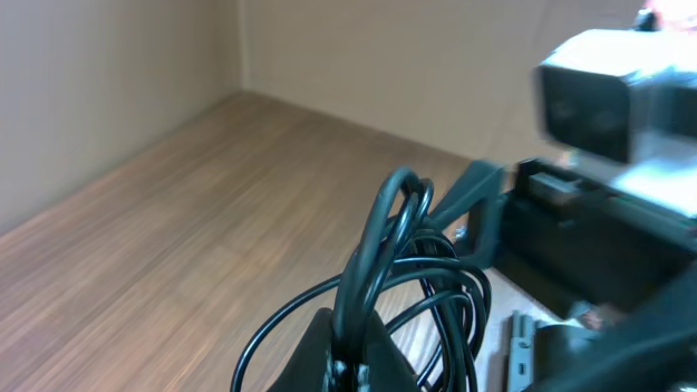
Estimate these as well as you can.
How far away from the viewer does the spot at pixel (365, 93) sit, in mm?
856 mm

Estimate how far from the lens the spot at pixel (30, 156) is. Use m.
0.553 m

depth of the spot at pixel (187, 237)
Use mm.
573 mm

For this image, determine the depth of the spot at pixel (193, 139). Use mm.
780 mm

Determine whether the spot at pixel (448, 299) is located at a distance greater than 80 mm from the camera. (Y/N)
Y

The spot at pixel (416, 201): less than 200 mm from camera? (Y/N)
Y

